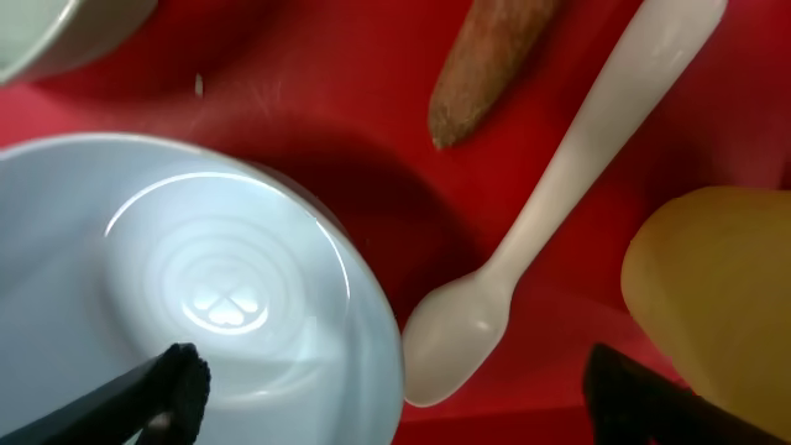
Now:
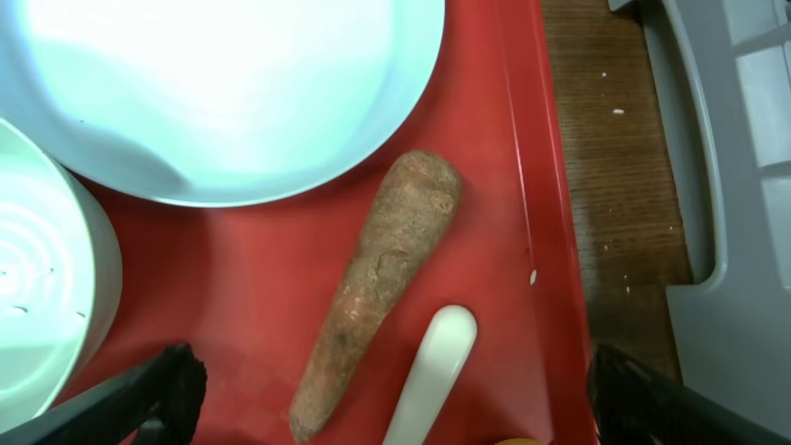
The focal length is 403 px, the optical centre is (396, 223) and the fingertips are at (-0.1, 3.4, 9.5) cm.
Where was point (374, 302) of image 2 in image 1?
out of view
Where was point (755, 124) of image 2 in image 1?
out of view
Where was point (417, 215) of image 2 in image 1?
out of view
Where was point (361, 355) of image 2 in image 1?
[548, 15]
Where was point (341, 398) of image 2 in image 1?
[511, 79]
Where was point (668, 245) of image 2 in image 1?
out of view
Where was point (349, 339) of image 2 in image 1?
out of view
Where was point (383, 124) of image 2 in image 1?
out of view
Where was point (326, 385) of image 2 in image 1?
[493, 55]
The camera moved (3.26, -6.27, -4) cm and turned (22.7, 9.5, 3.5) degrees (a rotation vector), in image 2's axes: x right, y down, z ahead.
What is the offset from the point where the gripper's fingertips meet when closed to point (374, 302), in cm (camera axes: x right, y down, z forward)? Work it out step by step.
Same point in image 1: out of view, so can't triangulate
Depth by eye ≈ 15.5 cm
Right of the camera = (x − centre x) × depth ÷ focal length = (374 − 396) × 15.5 ÷ 403 = -0.8 cm
Down from the camera = (y − centre y) × depth ÷ focal length = (302 − 223) × 15.5 ÷ 403 = 3.0 cm
From the fingertips = (right, down, depth) − fingertips = (-0.8, 3.0, 15.5) − (-0.1, 3.4, 9.5) = (-0.7, -0.4, 6.0) cm
Between the fingers? no
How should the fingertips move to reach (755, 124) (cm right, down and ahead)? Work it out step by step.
Same point in image 1: out of view, so can't triangulate
Depth by eye ≈ 16.5 cm
Right of the camera ≈ 15.0 cm
Down from the camera ≈ -4.1 cm
From the fingertips = (right, down, depth) − fingertips = (15.0, -4.1, 16.5) − (-0.1, 3.4, 9.5) = (15.1, -7.5, 7.0) cm
Between the fingers? no
